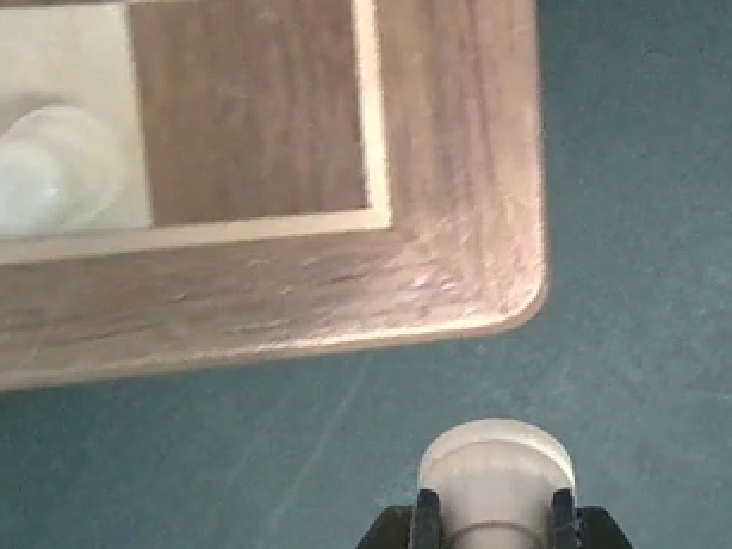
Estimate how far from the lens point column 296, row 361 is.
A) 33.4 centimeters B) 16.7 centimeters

B)

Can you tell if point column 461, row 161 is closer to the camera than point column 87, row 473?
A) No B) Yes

B)

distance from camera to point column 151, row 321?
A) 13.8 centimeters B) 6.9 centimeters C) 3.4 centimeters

A)

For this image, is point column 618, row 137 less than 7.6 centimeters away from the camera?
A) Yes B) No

B)

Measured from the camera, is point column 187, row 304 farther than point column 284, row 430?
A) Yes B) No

B)

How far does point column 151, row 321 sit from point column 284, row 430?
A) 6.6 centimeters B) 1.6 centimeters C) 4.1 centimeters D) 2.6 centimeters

C)

